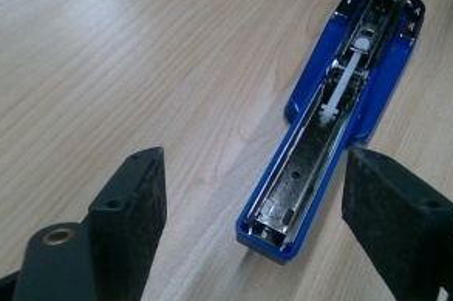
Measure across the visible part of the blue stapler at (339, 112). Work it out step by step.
Actual span ≈ 4.8 cm
Opposite edges: (293, 89), (372, 129)
Span in pixels = √((372 - 293)² + (129 - 89)²) = 89 px
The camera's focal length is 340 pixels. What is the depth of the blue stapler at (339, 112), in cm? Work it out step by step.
Distance = focal length · actual span / span in pixels = 340 · 4.8 / 89 = 18.3 cm
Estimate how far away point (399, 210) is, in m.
0.075
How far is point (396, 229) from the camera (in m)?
0.076
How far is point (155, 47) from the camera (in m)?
0.228
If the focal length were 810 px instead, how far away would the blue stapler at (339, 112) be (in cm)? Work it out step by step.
Distance = focal length · actual span / span in pixels = 810 · 4.8 / 89 = 43.7 cm
